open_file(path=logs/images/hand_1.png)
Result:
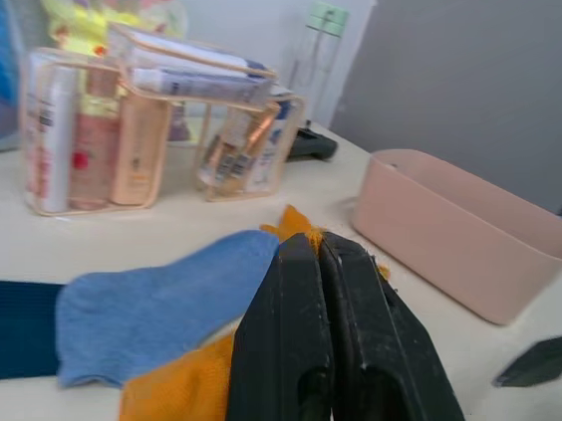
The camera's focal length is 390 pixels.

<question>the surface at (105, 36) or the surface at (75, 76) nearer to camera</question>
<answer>Depth-wise, of the surface at (105, 36) and the surface at (75, 76), the nearer is the surface at (75, 76).</answer>
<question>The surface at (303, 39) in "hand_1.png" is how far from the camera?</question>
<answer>Seen from the camera, the surface at (303, 39) in "hand_1.png" lies at a depth of 711 millimetres.</answer>
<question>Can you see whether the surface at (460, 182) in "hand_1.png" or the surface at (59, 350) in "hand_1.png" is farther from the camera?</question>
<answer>Between the surface at (460, 182) in "hand_1.png" and the surface at (59, 350) in "hand_1.png", the object deeper in the scene is the surface at (460, 182) in "hand_1.png".</answer>
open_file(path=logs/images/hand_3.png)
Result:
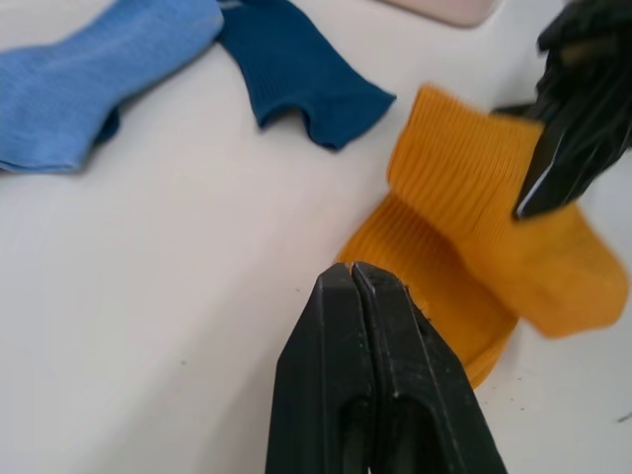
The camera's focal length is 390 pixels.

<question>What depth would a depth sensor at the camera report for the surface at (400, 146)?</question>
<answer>Judging by eye, the surface at (400, 146) is 134 millimetres from the camera.</answer>
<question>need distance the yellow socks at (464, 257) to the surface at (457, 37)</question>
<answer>The distance separating the yellow socks at (464, 257) and the surface at (457, 37) is roughly 274 millimetres.</answer>
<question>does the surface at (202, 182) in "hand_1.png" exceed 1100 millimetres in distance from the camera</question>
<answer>No</answer>
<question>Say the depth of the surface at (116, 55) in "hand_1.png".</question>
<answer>The z-distance from the camera to the surface at (116, 55) in "hand_1.png" is 327 millimetres.</answer>
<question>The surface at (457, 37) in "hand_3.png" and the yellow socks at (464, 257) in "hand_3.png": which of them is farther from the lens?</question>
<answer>Of the surface at (457, 37) in "hand_3.png" and the yellow socks at (464, 257) in "hand_3.png", the more distant from the viewpoint is the surface at (457, 37) in "hand_3.png".</answer>
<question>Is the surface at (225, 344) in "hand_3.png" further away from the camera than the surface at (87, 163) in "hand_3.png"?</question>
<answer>No</answer>
